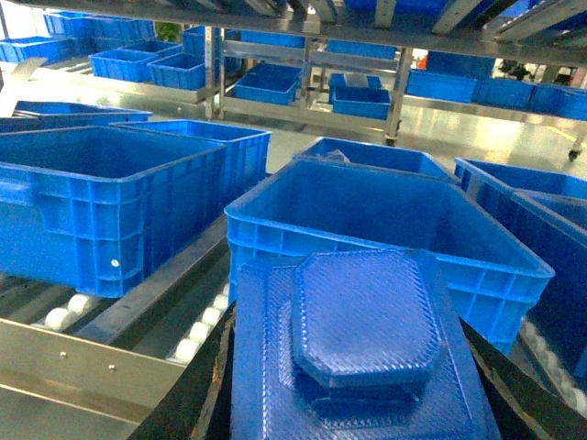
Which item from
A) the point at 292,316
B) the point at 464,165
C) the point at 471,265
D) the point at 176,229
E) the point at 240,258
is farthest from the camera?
the point at 464,165

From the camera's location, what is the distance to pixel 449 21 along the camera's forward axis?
0.789 meters

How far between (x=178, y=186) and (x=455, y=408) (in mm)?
581

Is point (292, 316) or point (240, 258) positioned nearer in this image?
point (292, 316)

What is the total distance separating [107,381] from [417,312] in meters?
0.442

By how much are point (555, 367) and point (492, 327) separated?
0.754 ft

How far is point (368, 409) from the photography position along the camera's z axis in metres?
0.061

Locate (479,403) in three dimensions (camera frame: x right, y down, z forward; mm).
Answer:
(31, 31, 63)

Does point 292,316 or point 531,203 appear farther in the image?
point 531,203

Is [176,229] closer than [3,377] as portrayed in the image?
No

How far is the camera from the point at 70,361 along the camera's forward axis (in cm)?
40.4

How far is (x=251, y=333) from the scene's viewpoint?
69mm

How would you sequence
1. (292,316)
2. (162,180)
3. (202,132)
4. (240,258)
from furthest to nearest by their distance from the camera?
(202,132)
(162,180)
(240,258)
(292,316)

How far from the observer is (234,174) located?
91.9 centimetres

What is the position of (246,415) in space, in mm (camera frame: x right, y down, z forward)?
(-9, 31, 60)

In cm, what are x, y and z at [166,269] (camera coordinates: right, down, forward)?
(-20.1, 6.3, 54.9)

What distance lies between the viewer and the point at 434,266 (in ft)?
0.245

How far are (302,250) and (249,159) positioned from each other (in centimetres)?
69.5

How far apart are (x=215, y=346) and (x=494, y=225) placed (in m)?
0.484

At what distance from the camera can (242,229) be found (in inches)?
15.12

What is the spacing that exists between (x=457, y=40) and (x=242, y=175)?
0.646 metres

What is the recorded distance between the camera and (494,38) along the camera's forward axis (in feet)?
3.053

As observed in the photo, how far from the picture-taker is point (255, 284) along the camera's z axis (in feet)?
0.245
